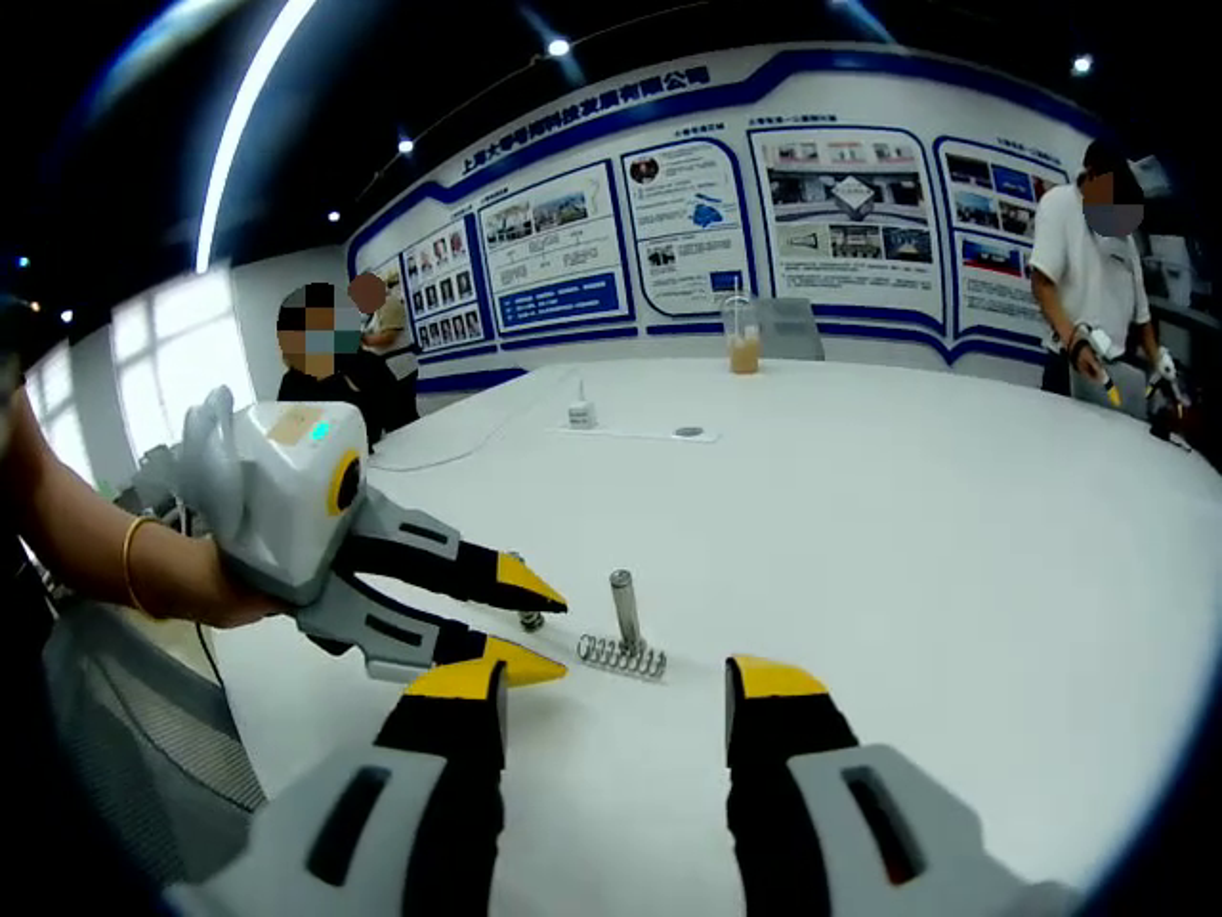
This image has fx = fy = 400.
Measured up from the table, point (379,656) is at 8.1 cm.
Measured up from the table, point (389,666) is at 7.5 cm.
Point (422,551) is 9.3 cm above the table.
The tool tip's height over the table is 8.3 cm.
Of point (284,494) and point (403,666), point (284,494) is higher.
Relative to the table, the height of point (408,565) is 8.7 cm.
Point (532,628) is 0.0 cm above the table.
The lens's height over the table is 19.2 cm.
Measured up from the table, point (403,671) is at 7.1 cm.
